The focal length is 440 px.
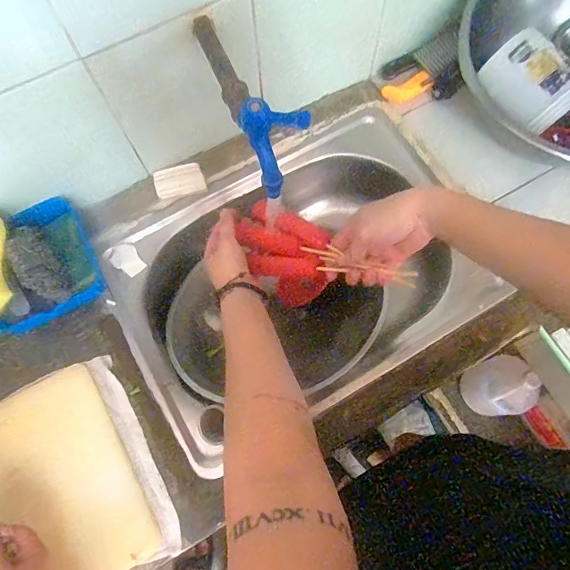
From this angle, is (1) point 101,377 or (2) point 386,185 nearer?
(1) point 101,377

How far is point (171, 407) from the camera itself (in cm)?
57.9

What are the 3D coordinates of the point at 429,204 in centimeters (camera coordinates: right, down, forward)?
(14.0, -7.8, 42.2)

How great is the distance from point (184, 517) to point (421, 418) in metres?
1.122

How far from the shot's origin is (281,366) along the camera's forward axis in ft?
1.333

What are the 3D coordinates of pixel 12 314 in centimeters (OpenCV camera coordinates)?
(-34.7, 3.7, 55.5)

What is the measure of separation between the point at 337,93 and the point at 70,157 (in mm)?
446

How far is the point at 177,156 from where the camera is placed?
667 millimetres

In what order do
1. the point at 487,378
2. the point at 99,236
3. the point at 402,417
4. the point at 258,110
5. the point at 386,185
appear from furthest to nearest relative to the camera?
1. the point at 402,417
2. the point at 487,378
3. the point at 386,185
4. the point at 99,236
5. the point at 258,110

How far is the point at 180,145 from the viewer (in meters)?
0.654

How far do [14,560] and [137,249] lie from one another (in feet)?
1.310

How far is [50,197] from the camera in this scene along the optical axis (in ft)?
2.011

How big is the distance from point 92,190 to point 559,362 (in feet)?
2.278

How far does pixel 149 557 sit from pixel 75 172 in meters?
0.503

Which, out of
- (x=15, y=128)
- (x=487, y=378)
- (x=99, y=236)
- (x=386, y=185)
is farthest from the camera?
(x=487, y=378)

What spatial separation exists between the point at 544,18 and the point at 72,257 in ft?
2.718

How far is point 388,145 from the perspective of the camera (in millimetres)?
721

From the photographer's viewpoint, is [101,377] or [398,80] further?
[398,80]

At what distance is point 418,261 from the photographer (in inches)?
25.98

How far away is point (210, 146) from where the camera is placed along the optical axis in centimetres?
67.9

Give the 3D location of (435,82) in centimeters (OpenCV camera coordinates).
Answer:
(24.4, -32.9, 70.6)

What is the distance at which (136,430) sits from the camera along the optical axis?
0.557m

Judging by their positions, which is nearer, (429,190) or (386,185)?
(429,190)
